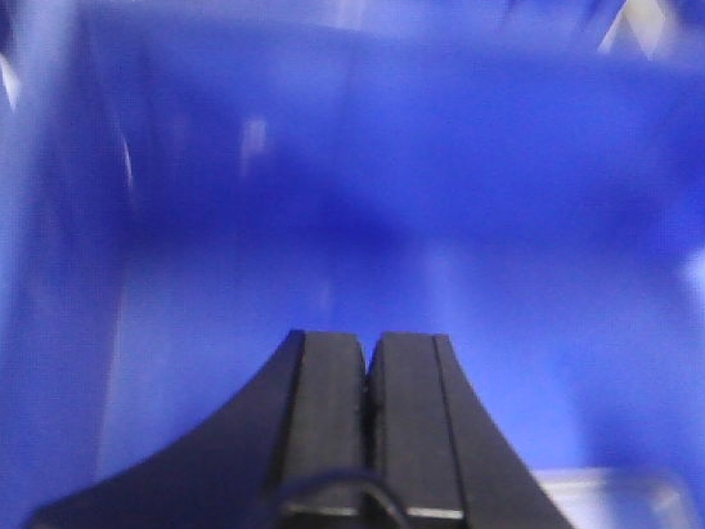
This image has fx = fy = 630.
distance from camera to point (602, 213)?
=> around 42.2 centimetres
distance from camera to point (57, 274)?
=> around 25.7 centimetres
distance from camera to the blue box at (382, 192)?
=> around 37.4 centimetres
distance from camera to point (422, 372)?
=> around 10.2 centimetres
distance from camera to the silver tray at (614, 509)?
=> around 36.7 centimetres
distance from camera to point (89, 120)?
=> around 28.9 centimetres
